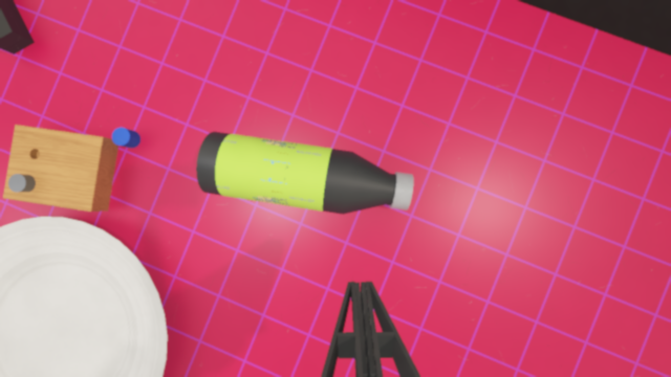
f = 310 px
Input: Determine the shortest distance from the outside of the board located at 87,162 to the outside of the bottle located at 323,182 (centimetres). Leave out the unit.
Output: 10.4
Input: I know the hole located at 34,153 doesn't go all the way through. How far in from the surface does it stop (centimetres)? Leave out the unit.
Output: 0.6
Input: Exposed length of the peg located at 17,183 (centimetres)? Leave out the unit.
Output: 0.8
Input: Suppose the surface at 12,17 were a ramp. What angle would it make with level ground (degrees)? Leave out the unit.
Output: 89
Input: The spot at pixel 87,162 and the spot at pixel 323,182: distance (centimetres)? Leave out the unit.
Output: 21.4
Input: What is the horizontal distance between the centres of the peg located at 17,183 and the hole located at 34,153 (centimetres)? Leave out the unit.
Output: 2.7
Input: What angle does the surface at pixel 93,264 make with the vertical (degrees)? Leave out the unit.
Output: 70
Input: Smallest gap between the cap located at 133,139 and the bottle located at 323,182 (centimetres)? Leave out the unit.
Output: 8.3
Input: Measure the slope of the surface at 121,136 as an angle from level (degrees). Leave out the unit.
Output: 0
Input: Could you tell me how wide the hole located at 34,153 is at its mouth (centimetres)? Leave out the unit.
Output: 0.9
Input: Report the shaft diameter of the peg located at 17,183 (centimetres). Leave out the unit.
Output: 1.6
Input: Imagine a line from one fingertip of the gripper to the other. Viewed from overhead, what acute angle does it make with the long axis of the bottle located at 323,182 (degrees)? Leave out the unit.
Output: 9
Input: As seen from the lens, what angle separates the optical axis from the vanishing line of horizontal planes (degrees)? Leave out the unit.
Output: 87
